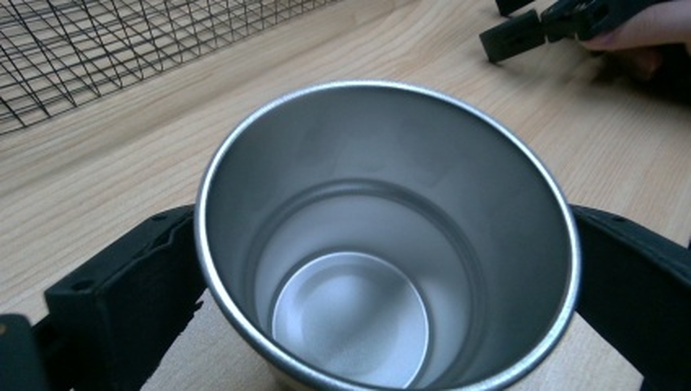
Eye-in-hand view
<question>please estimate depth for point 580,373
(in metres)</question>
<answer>0.137 m</answer>
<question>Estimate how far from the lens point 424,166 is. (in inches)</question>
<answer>3.6 in</answer>
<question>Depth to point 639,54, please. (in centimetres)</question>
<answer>24.7 cm</answer>
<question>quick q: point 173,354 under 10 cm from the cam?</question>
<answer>No</answer>
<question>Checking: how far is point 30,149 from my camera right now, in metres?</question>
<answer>0.177 m</answer>
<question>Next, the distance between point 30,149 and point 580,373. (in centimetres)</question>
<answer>27.1 cm</answer>
